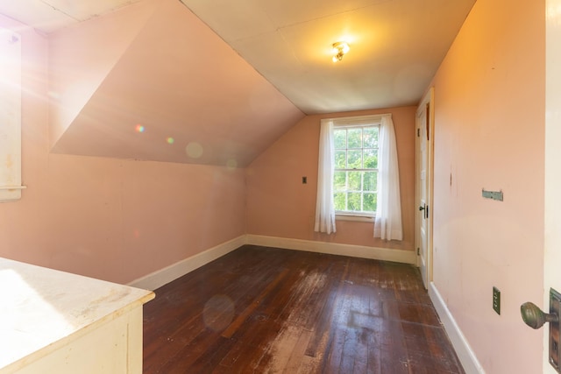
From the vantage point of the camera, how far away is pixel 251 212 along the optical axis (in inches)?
177

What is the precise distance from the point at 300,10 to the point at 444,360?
8.30 ft

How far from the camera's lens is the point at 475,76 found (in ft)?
4.84

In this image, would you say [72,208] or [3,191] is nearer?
[3,191]

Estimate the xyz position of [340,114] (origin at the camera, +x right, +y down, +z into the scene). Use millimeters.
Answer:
(954, -1155, 3869)

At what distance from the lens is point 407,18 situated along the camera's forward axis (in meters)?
1.65

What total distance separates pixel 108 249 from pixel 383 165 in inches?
138

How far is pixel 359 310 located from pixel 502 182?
1690 mm

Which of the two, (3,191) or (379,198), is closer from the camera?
(3,191)

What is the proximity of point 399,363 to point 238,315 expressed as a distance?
1.29m

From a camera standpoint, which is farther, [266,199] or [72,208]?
[266,199]

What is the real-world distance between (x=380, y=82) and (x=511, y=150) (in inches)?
74.7

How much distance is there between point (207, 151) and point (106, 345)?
2.77 metres

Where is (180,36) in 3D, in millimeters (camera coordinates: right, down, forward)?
(-688, -1033, 1670)

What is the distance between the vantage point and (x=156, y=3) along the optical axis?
1.44 meters

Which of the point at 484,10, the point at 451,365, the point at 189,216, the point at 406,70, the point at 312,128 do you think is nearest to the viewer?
the point at 484,10

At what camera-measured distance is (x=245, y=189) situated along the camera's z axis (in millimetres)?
4531

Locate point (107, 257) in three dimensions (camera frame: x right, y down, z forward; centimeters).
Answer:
(-161, 66, 227)

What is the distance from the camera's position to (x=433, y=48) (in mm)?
2018

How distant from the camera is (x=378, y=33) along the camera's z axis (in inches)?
71.3

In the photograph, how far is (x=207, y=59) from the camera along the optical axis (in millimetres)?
1974

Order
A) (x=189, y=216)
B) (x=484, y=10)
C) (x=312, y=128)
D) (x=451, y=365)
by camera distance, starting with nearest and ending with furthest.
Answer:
(x=484, y=10) → (x=451, y=365) → (x=189, y=216) → (x=312, y=128)

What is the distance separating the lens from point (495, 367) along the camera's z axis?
1229mm
